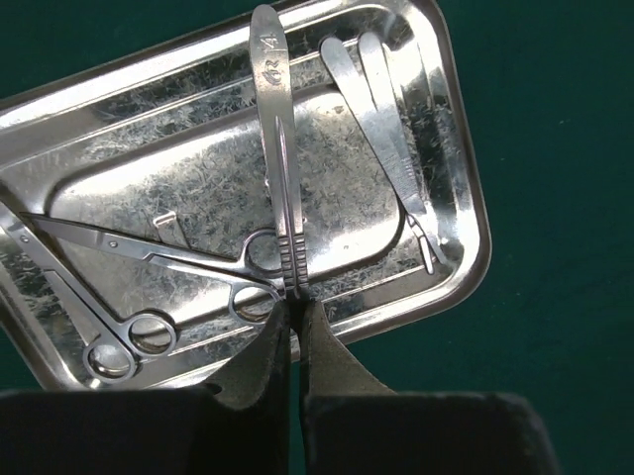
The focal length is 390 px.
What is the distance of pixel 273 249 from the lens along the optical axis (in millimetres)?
200

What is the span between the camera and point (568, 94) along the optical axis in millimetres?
191

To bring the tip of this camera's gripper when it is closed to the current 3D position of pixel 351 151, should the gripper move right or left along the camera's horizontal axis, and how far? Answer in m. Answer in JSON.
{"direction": "right", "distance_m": 0.022}

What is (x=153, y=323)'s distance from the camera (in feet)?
0.680

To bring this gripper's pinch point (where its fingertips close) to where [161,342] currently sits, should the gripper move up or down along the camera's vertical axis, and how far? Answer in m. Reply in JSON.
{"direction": "down", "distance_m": 0.032}

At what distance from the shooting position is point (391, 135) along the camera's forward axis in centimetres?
18.9

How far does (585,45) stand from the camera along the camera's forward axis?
0.185 metres

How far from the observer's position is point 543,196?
8.08 inches

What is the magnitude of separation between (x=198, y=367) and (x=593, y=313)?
233 mm

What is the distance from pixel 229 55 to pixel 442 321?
0.177m

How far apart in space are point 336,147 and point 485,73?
8.1 cm

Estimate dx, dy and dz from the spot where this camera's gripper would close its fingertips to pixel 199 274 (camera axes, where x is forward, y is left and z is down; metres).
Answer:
(0.052, 0.056, -0.007)

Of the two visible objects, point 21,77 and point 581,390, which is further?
point 581,390

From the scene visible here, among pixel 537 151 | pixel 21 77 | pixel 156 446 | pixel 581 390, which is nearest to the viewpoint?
pixel 156 446

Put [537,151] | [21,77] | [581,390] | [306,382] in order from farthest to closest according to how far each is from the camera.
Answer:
[581,390]
[537,151]
[21,77]
[306,382]

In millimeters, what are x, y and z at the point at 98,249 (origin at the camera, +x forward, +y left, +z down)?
(193, 113, 5)

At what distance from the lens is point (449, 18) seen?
0.177 m

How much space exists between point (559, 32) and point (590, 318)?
6.31 inches

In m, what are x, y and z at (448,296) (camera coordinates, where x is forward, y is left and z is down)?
(0.212, -0.069, 0.031)

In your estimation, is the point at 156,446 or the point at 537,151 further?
the point at 537,151

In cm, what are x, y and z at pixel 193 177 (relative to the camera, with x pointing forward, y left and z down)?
(18.7, 6.3, -3.1)

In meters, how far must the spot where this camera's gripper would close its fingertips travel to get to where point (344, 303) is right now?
0.068

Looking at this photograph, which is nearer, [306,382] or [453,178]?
[306,382]

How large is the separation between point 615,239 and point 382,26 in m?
0.174

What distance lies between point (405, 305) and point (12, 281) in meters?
0.204

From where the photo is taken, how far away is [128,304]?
0.203 m

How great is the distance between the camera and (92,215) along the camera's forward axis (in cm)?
18.8
